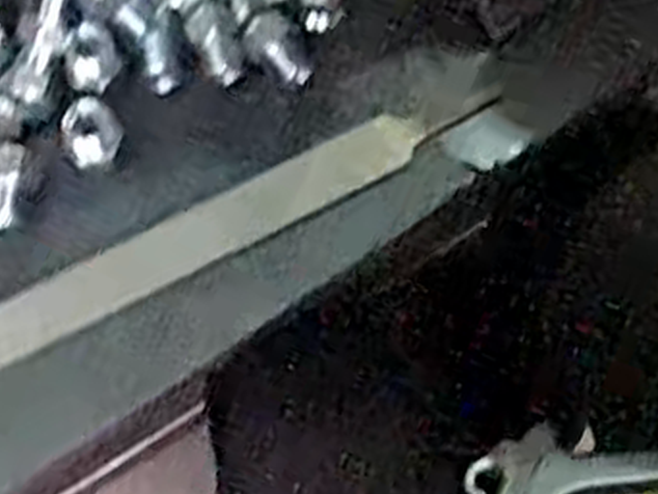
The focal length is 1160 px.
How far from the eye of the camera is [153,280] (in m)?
0.472

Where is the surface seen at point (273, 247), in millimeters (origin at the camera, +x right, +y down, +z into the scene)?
(-23, 1, 481)

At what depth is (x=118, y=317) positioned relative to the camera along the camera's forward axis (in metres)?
0.471

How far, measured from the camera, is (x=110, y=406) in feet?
1.552

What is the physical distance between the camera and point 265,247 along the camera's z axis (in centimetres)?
48.1

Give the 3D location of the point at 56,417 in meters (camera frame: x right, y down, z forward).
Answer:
(-0.110, 0.069, 0.467)

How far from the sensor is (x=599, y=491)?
569 mm

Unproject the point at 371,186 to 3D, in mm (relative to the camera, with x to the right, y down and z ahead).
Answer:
(18, -25, 487)

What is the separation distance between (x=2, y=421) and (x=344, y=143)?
0.588 ft

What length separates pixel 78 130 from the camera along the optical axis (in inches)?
18.38

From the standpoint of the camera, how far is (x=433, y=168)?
489 mm

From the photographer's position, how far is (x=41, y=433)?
0.464 metres

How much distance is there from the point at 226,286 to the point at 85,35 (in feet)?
0.379

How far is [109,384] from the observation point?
47.2cm
